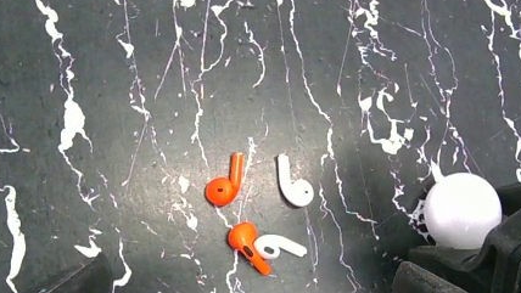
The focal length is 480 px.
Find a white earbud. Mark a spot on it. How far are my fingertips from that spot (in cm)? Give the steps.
Where the fingertips would meet: at (249, 269), depth ≈ 14.9 cm
White earbud: at (297, 192), depth ≈ 27.9 cm
Ahead = object depth − fingertip depth = 27.9 − 14.9 = 13.0 cm
Right of the fingertips ≈ 2.6 cm
Down from the fingertips ≈ -2.8 cm
Distance = √(ahead² + right² + down²) = √(13.0² + 2.6² + (-2.8)²) = 13.5 cm
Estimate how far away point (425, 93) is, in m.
0.31
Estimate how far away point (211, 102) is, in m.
0.28
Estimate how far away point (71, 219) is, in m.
0.26
